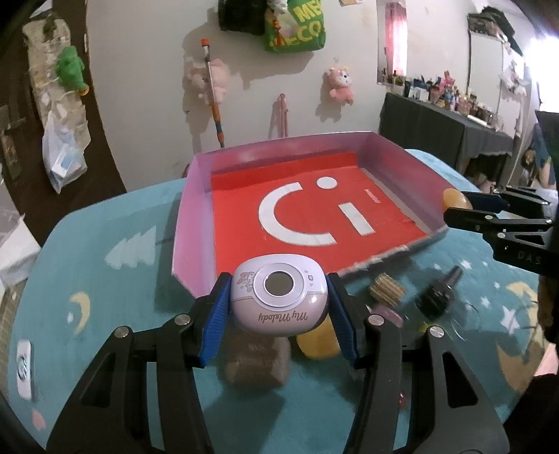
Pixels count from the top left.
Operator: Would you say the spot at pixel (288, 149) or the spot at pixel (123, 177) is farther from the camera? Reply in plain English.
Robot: Ranking the spot at pixel (288, 149) and the spot at pixel (123, 177) by depth, the farther comes out as the spot at pixel (123, 177).
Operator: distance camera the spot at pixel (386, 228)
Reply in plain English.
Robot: The distance from the camera to the spot at pixel (386, 228) comes out to 0.253 m.
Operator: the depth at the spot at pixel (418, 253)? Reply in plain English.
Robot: The distance from the camera to the spot at pixel (418, 253) is 0.219 m.
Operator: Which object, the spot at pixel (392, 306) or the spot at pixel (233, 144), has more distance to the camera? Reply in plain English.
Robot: Seen from the camera, of the spot at pixel (392, 306) and the spot at pixel (233, 144) the further one is the spot at pixel (233, 144).
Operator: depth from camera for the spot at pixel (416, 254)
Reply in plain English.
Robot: Along the camera's viewing axis, the spot at pixel (416, 254) is 0.219 m out.
